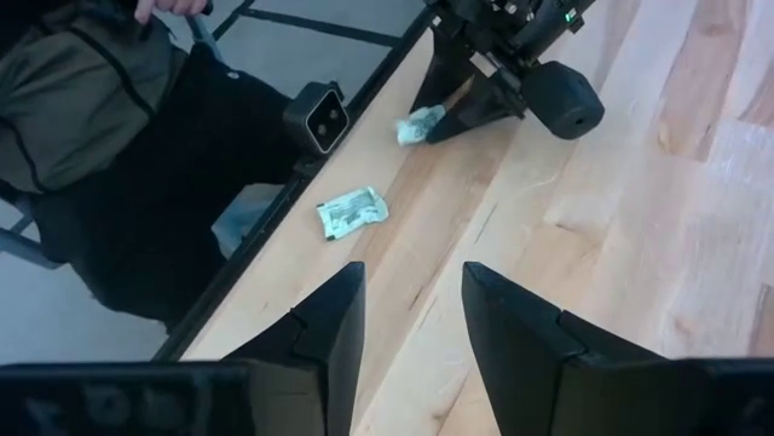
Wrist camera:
**Question:** Is the pale green packet near <356, 210> positioned less than 10 inches from the arm's fingertips? Reply YES or NO.
**Answer:** YES

